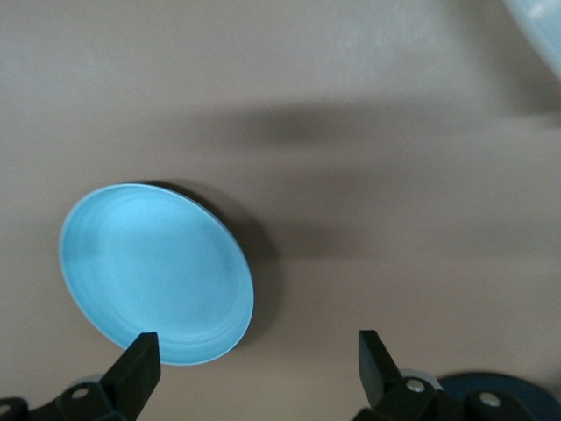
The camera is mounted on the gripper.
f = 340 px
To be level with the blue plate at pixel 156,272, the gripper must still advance 18.2 centimetres.
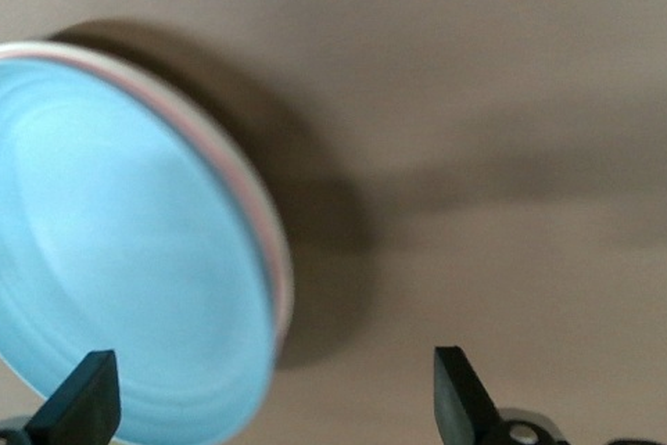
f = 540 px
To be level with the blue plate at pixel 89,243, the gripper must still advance 11.1 centimetres.
